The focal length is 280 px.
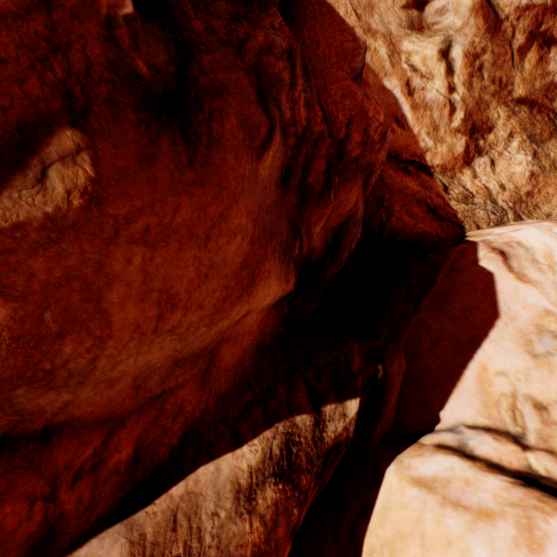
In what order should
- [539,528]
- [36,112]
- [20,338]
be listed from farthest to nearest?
[539,528], [20,338], [36,112]

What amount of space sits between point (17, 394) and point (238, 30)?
4.20m

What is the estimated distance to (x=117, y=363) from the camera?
82.8 inches

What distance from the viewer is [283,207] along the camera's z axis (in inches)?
145

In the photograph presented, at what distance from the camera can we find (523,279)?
6043mm

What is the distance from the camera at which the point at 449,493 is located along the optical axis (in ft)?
10.3

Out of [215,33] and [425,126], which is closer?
[215,33]

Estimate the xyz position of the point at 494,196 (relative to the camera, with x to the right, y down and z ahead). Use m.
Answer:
(7.30, -2.78, 9.40)

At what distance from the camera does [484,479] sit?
322 cm

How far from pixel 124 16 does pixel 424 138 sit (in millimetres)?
9113

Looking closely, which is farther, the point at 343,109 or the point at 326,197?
the point at 343,109

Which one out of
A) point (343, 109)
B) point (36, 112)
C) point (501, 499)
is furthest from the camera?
point (343, 109)

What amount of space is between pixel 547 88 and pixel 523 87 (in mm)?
991

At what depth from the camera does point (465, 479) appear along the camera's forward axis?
10.7 ft

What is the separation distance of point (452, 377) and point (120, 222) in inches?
218

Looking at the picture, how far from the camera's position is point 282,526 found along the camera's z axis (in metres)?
2.38

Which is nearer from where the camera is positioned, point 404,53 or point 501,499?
point 501,499

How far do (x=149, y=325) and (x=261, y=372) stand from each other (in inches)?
62.2

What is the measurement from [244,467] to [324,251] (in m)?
3.43

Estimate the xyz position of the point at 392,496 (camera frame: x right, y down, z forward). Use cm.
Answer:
(136, 261, 334)

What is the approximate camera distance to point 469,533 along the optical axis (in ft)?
9.05

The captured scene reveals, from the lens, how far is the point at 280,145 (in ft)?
10.9

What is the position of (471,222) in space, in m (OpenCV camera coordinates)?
(6.31, -1.84, 9.11)
